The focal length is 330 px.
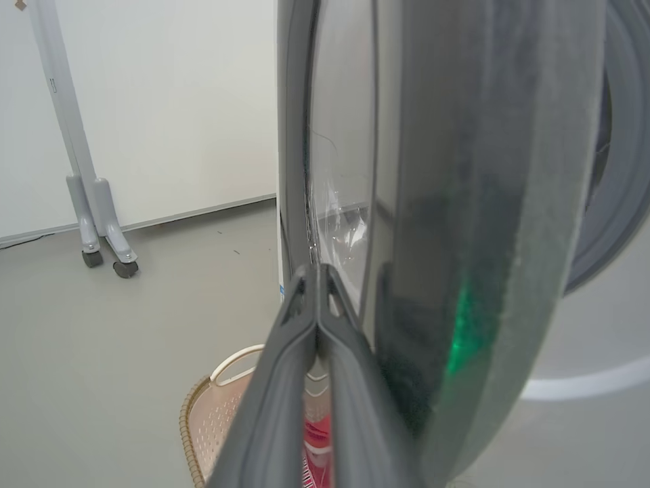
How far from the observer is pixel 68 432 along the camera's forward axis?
1.466 feet

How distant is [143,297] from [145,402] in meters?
0.324

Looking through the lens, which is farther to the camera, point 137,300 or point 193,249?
point 193,249

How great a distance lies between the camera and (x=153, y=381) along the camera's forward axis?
0.543 metres

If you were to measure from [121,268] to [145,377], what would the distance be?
39.9 cm

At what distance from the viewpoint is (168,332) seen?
2.155 feet

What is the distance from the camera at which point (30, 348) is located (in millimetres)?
593

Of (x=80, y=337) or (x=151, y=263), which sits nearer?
(x=80, y=337)

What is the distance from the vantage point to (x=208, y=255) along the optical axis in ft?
3.083

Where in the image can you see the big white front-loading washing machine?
[615,339]

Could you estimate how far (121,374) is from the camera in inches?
21.66

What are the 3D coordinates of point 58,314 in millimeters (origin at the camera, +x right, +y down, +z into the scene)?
(-602, 156, 691)

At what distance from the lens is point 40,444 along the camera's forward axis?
428 millimetres

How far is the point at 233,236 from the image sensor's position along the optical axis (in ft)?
3.436

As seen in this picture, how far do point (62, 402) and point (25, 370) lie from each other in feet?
0.443

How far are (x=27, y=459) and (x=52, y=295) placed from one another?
45.4cm

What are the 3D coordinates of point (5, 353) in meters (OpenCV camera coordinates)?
(-0.626, 0.212, 0.577)
